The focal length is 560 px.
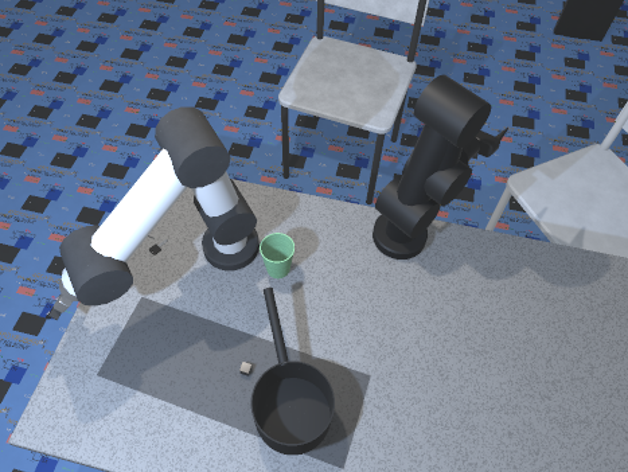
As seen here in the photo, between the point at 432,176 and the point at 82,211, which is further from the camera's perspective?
the point at 82,211

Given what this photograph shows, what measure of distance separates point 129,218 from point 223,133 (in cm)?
158.1

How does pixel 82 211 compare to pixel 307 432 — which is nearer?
pixel 307 432

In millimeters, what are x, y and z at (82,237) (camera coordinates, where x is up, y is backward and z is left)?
(-2, -1088, 451)

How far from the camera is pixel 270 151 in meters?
2.53

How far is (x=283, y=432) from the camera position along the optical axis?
3.937 feet

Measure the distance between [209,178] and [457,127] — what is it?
1.643 ft

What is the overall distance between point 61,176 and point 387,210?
1.69 m

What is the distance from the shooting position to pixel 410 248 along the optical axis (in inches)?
56.00

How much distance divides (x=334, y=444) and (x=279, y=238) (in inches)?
18.98

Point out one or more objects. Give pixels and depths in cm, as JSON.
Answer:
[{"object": "cup", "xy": [277, 252], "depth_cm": 141.1}, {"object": "pot", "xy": [291, 398], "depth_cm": 123.9}]

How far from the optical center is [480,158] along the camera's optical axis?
8.340 feet

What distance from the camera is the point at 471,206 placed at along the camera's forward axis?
7.850 feet

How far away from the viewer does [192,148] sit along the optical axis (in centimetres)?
102.5

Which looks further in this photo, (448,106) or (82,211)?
(82,211)

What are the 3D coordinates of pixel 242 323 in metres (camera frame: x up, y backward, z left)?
(-0.207, -1.337, 0.169)

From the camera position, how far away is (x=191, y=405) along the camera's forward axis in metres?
1.23

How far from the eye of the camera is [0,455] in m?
1.80
